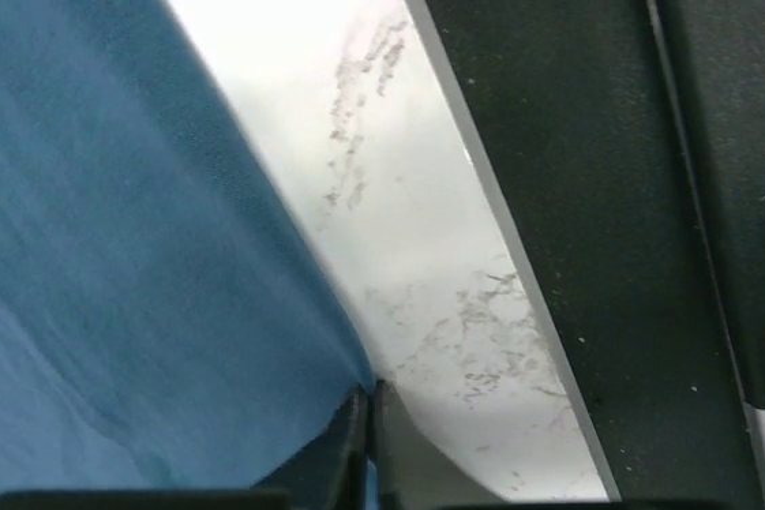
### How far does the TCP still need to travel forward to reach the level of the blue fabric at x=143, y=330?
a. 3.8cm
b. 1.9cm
b. 1.9cm

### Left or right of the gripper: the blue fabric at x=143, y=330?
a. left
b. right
a. left

